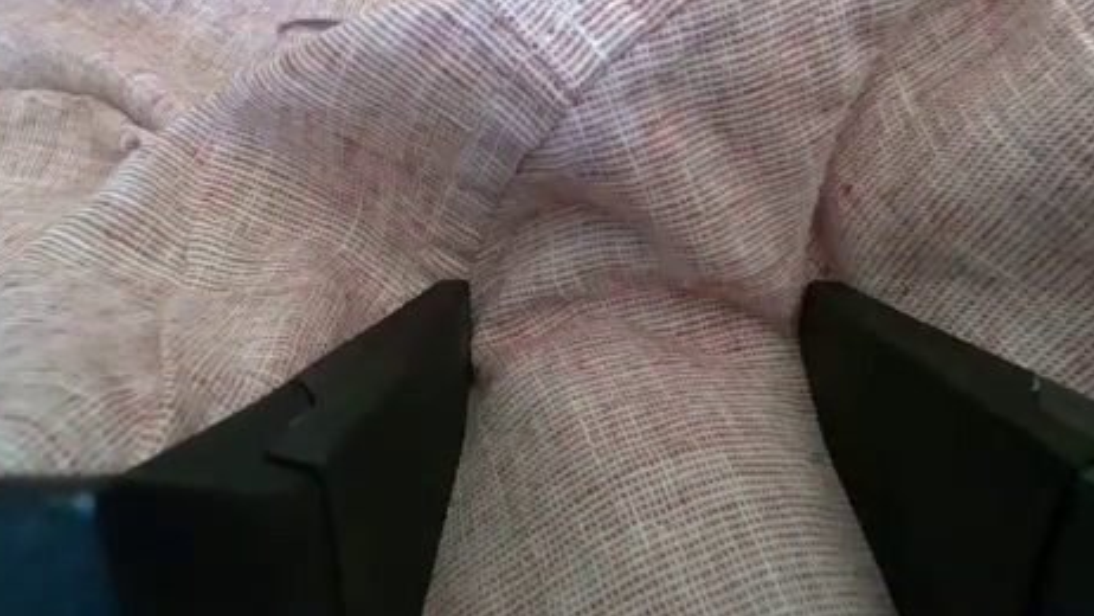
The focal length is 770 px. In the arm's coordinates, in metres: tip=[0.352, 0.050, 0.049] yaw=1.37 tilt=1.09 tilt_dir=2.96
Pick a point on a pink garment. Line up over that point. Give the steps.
Pink garment: pixel (901, 48)
Where the gripper would land: (648, 325)
Offset right in the image ≈ 0.035 m
Offset up in the image ≈ 0.027 m
Image right, in the arm's axes = (cos(yaw), sin(yaw)) = (cos(1.37), sin(1.37)) = (0.199, 0.980)
Image up, in the arm's axes = (-sin(yaw), cos(yaw)) = (-0.980, 0.199)
Move = offset right · image right + offset up · image up = 0.035 · (0.199, 0.980) + 0.027 · (-0.980, 0.199) = (-0.019, 0.040) m
Goal = tip + move = (0.352, 0.050) + (-0.019, 0.040) = (0.333, 0.090) m
Distance to move = √((-0.019)² + 0.040²) = 0.044 m
Lined up already (within 0.02 m)? 0.044 ≥ 0.02, so no
